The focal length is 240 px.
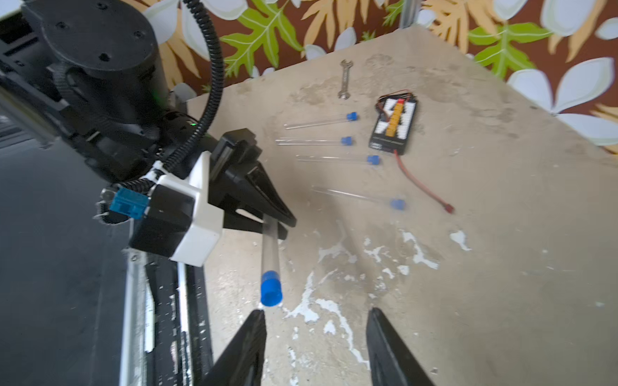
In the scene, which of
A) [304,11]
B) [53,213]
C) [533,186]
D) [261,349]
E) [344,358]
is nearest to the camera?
[261,349]

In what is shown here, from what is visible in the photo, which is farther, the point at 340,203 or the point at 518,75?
the point at 518,75

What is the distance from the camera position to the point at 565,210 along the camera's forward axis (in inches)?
13.98

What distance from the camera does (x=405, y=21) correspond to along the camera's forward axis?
71.9cm

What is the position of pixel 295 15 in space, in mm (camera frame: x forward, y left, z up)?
(614, 34, 436)

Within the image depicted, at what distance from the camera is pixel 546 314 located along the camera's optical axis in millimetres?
292

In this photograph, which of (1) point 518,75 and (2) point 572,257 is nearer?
(2) point 572,257

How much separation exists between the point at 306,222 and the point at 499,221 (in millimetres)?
298

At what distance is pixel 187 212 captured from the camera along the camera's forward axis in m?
0.151

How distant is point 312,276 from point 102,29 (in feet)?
1.059

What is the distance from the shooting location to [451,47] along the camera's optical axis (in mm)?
610

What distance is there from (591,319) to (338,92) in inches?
21.27

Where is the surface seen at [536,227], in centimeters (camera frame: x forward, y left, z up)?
(34.8, -34.0, -4.7)

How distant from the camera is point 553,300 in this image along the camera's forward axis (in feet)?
0.977

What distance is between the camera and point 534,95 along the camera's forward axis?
0.488 metres

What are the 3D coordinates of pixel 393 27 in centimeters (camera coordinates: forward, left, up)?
(74.3, -27.1, 49.3)

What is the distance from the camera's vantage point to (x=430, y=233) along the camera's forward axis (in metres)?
0.363

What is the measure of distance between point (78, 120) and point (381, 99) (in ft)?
1.623

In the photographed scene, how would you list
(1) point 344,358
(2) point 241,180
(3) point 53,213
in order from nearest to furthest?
(2) point 241,180 → (1) point 344,358 → (3) point 53,213

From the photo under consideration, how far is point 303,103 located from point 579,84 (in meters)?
0.525

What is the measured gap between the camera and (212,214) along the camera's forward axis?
16.3 centimetres

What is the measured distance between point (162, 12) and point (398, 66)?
22.00 inches

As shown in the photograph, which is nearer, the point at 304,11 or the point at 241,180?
the point at 241,180
